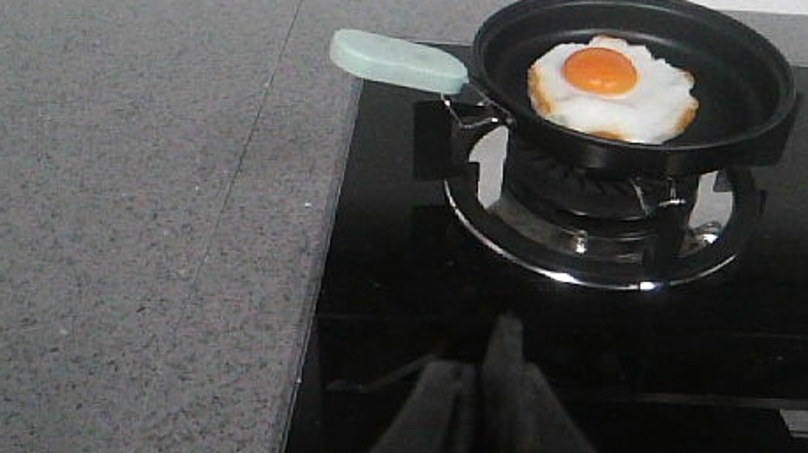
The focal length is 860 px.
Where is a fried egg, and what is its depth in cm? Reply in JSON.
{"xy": [604, 89], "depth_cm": 44.7}
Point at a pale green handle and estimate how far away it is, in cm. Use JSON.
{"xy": [369, 55], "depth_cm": 37.4}
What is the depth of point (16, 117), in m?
0.522
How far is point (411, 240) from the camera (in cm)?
45.7
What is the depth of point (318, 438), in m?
0.356
